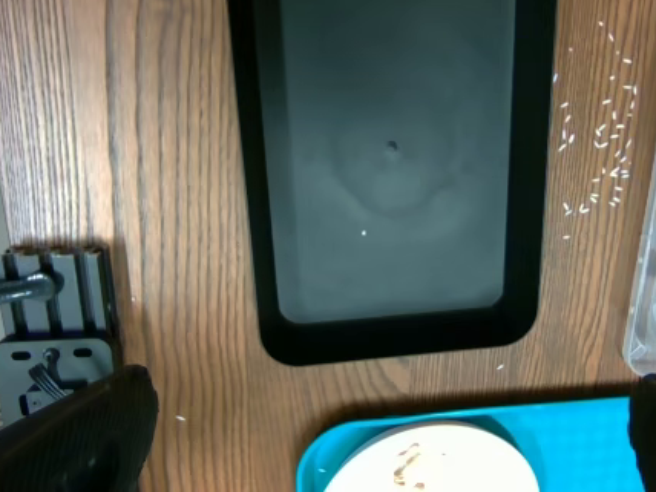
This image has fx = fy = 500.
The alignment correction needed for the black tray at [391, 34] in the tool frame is zero centimetres to the left and four centimetres up.
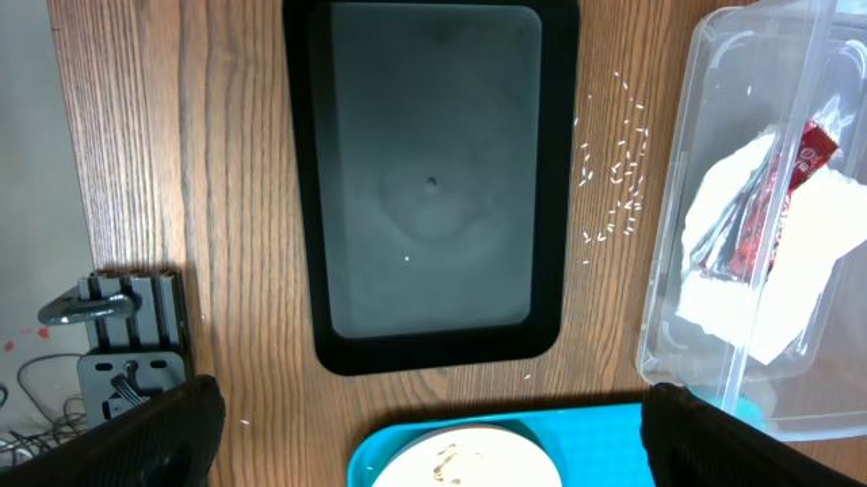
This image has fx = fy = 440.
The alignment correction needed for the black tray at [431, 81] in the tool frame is zero centimetres to the left and four centimetres up.
